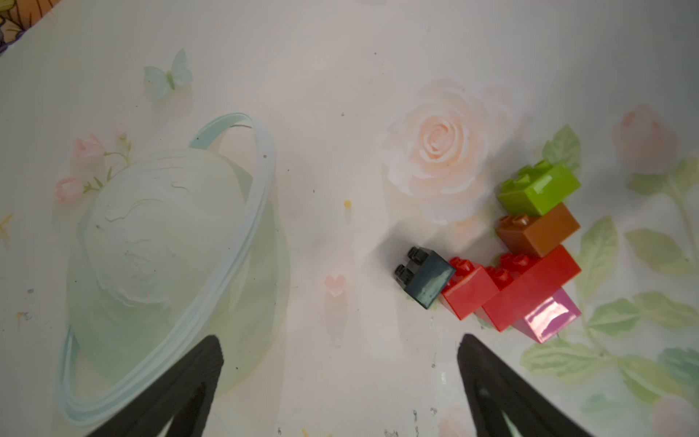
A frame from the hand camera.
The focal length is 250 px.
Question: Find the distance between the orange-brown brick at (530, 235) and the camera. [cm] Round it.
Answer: It's 16 cm away.

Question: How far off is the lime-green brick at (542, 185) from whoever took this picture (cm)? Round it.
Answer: Close to 16 cm.

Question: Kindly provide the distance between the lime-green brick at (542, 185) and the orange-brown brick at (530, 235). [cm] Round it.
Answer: roughly 3 cm

